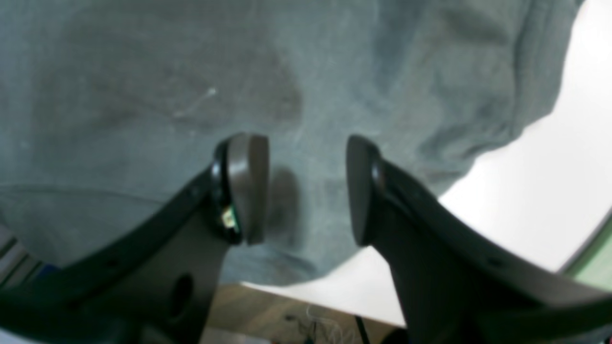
Prompt: What's the spatial distance between pixel column 600, row 250 and pixel column 306, row 317 in inches?
Response: 49.8 inches.

Prompt: Is pixel column 570, row 263 farther from the camera than pixel column 572, row 16? (yes/no)
Response: Yes.

Prompt: Tell me the distance between pixel column 570, row 263 and pixel column 551, row 103. [inches]
Response: 6.0 inches.

Prompt: Does the camera see pixel column 320, row 210 at a greater distance than pixel column 306, row 317? (yes/no)
Response: No.

Prompt: How far from the camera would you say pixel column 322, row 196 is in inches?
Response: 5.5 inches.

Prompt: Now determine: pixel column 551, row 103 or pixel column 600, row 250, which is farther from the camera?
Response: Pixel column 600, row 250.

Prompt: How far apart are pixel column 320, row 210 and pixel column 572, row 16 in real space, point to point in inches?
Response: 6.5 inches.

